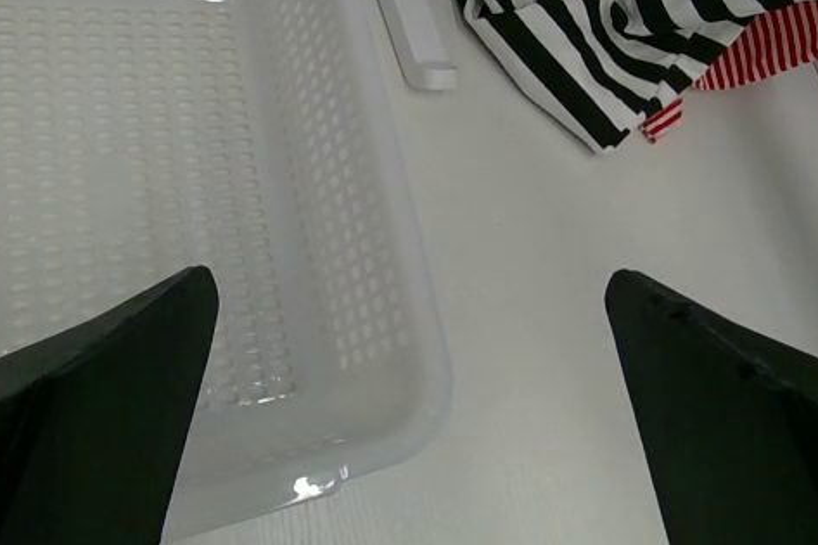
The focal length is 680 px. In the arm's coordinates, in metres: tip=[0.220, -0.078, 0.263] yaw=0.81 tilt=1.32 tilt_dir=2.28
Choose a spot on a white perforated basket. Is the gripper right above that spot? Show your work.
White perforated basket: at (123, 75)
Spot straight below the gripper: (239, 412)
Offset right in the picture ≈ -0.094 m
Offset up in the picture ≈ 0.193 m
Picture right, in the arm's axes = (cos(yaw), sin(yaw)) = (cos(0.81), sin(0.81)) = (0.689, 0.724)
Picture up, in the arm's axes = (-sin(yaw), cos(yaw)) = (-0.724, 0.689)
Move = offset right × picture right + offset up × picture up = -0.094 × (0.689, 0.724) + 0.193 × (-0.724, 0.689) = (-0.204, 0.065) m
Target = tip + move = (0.220, -0.078) + (-0.204, 0.065) = (0.016, -0.013) m
Distance to move = √((-0.204)² + 0.065²) = 0.214 m
Lined up (within 0.02 m)? 0.214 ≥ 0.02, so no
